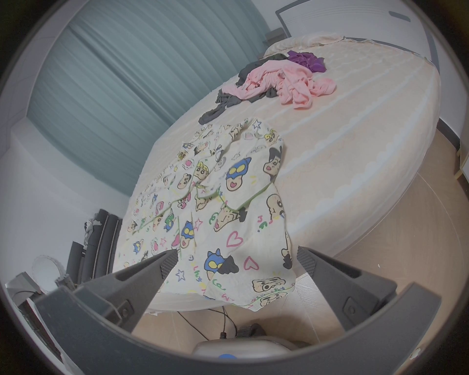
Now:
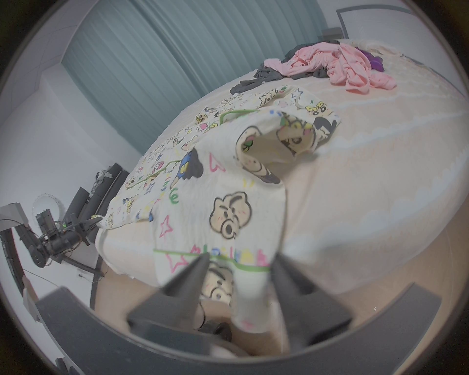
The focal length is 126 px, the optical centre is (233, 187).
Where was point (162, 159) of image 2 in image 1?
[160, 199]
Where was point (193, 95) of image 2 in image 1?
[160, 125]
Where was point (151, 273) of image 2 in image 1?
[191, 291]
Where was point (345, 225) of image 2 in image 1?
[303, 214]
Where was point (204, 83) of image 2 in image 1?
[168, 112]
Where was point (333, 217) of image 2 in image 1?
[296, 212]
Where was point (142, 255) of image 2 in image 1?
[179, 280]
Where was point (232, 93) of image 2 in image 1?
[201, 124]
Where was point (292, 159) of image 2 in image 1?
[265, 183]
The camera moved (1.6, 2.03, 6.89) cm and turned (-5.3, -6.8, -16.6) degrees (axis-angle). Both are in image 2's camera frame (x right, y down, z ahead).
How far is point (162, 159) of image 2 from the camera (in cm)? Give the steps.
Same point in image 1: (160, 199)
Lens distortion: too large to triangulate
Depth ≈ 31.7 cm
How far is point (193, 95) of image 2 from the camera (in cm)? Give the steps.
Same point in image 1: (160, 125)
Lens distortion: too large to triangulate
Depth ≈ 132.7 cm
